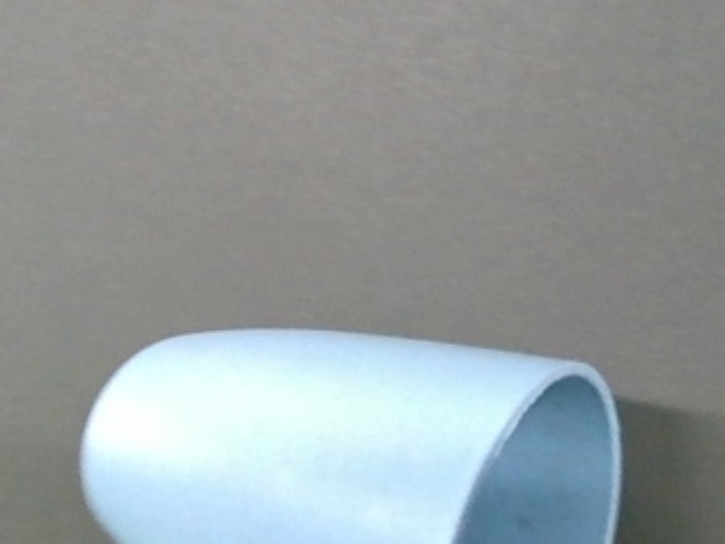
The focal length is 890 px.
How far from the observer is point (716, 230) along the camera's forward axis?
190mm

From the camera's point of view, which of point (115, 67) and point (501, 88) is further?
point (115, 67)

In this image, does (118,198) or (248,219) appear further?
(118,198)

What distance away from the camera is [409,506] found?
13.9 cm

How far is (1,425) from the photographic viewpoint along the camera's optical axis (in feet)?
0.940

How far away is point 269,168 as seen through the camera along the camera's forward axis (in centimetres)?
24.3

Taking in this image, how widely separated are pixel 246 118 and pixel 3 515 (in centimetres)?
15.0

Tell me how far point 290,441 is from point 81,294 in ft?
0.445

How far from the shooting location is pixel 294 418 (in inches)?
6.37

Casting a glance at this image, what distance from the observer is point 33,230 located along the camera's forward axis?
28.2 cm

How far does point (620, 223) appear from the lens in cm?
19.9

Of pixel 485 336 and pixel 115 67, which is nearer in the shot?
pixel 485 336

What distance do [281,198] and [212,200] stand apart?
0.022 metres

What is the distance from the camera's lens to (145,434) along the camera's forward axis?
0.591ft

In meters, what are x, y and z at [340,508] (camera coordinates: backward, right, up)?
(-0.147, -0.004, -0.039)

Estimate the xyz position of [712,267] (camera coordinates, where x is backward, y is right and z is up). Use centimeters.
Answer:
(-19.0, 7.6, 0.1)

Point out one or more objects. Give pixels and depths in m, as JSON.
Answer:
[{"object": "cup", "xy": [338, 508], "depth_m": 0.147}]

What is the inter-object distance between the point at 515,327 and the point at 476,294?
1.2cm
